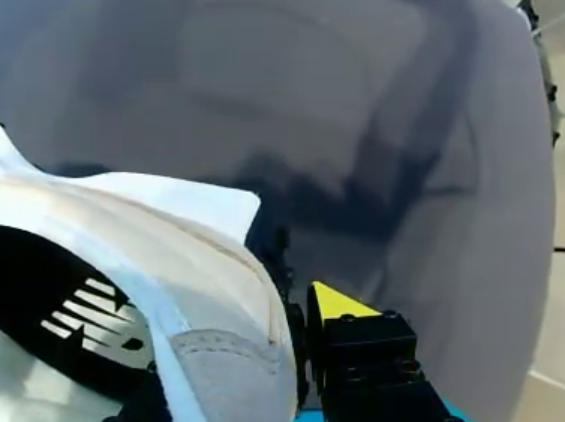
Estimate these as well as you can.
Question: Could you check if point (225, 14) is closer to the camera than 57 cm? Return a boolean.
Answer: true

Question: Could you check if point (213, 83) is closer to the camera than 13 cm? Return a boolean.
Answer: false

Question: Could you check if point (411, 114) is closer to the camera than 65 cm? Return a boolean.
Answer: true

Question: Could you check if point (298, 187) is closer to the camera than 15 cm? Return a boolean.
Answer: false

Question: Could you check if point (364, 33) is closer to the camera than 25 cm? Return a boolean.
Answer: false

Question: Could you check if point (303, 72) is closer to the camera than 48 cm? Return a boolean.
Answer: true

